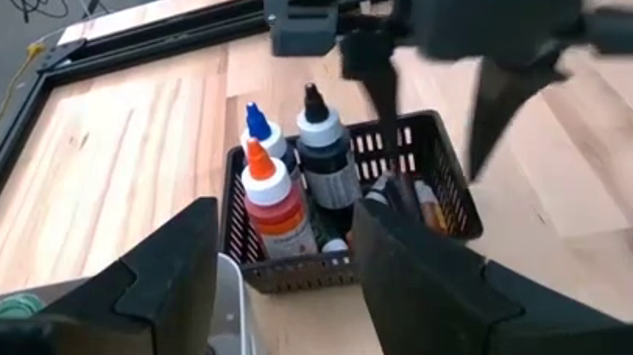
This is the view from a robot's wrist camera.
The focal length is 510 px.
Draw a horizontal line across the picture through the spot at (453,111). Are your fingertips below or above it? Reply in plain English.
The fingertips appear below the spot at (453,111) in the picture.
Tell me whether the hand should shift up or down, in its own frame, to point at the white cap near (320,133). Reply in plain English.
In the tool frame, the vertical direction toward the white cap near (320,133) is down.
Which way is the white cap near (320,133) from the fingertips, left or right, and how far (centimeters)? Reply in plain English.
The side-to-side move that centers the gripper on the white cap near (320,133) is 3.6 centimeters right.
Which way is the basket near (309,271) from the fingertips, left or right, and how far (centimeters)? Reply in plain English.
The side-to-side move that centers the gripper on the basket near (309,271) is 3.0 centimeters right.
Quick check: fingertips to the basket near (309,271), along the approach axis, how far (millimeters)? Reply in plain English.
The axial distance from the jaws to the basket near (309,271) is 166 millimeters.
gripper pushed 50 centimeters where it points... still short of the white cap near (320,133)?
No.
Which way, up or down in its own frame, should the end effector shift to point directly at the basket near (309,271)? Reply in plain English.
For pointing at the basket near (309,271), the required vertical shift in the gripper's own frame is down.
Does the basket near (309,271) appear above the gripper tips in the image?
No.
